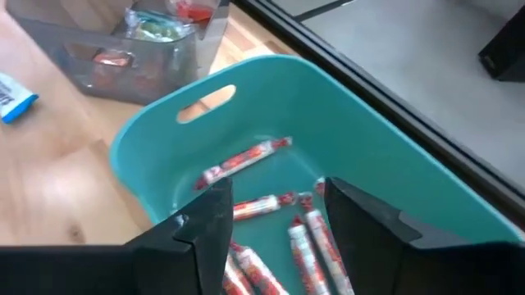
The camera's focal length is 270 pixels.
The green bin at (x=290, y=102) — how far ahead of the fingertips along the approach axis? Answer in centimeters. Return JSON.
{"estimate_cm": 11.6}

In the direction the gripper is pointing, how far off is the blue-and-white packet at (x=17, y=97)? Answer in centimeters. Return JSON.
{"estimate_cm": 13.3}

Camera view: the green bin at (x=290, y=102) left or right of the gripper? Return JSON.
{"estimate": "right"}

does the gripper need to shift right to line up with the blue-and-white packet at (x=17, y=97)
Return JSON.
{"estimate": false}

